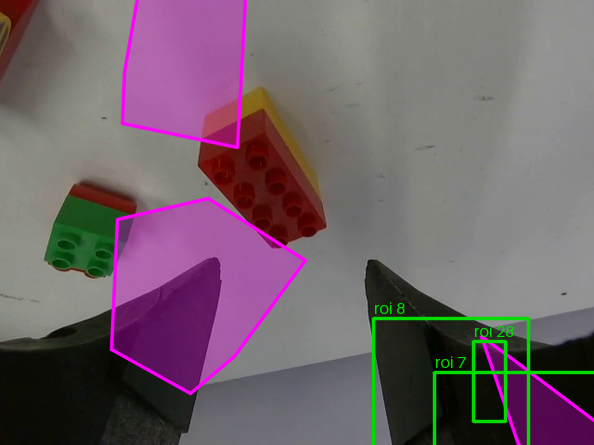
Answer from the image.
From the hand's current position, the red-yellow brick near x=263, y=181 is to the left.
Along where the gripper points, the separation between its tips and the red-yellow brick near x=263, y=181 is 3 centimetres.
